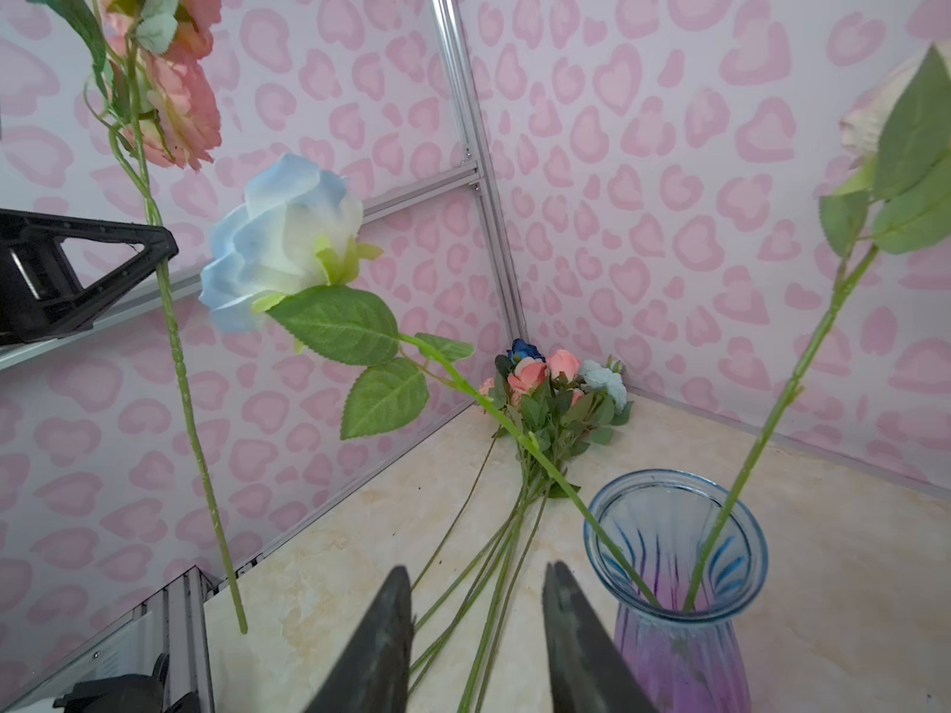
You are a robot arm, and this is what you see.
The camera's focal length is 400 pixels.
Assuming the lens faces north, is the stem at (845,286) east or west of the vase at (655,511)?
east
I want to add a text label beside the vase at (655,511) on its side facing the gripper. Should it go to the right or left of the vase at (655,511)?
left
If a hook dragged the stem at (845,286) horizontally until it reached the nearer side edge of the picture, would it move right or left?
right
